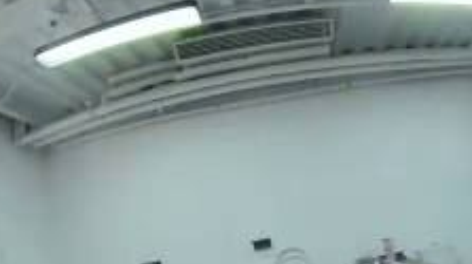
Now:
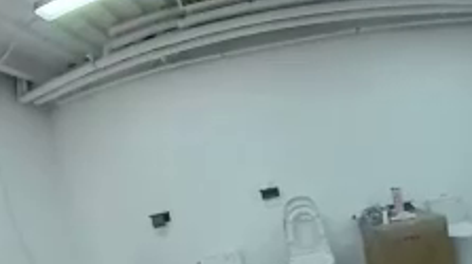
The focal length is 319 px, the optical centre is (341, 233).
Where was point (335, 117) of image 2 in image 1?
[327, 169]
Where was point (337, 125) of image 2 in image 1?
[329, 178]
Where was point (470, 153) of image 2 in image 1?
[460, 202]
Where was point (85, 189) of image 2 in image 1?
[77, 234]
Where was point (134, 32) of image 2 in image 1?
[132, 83]
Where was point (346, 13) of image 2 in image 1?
[337, 69]
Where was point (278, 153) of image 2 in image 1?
[270, 203]
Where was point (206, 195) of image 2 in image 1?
[198, 245]
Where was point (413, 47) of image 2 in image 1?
[402, 101]
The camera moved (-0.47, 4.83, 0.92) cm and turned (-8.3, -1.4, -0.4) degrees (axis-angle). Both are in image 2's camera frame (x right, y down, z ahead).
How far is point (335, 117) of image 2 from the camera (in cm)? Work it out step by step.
In image 1: (327, 169)
Lens distortion: small
Without the rotation = (327, 169) rotated by (8.3, 1.4, 0.4) degrees = (335, 119)
Disparity in y = 119 - 117 = 2 px, too small to triangulate
Estimated depth: about 291.9 cm
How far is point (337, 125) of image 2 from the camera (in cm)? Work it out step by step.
In image 1: (329, 178)
Lens distortion: small
Without the rotation = (329, 178) rotated by (8.3, 1.4, 0.4) degrees = (337, 129)
Disparity in y = 129 - 125 = 4 px, too small to triangulate
Estimated depth: about 293.2 cm
